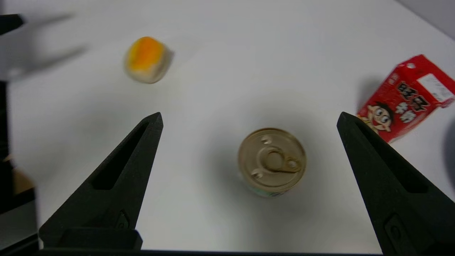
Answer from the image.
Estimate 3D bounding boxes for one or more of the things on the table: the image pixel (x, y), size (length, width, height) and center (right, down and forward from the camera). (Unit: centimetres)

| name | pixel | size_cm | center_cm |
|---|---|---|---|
| yellow and white object | [147, 60] | [5.7, 5.5, 3.7] | [-10.7, -8.5, 31.4] |

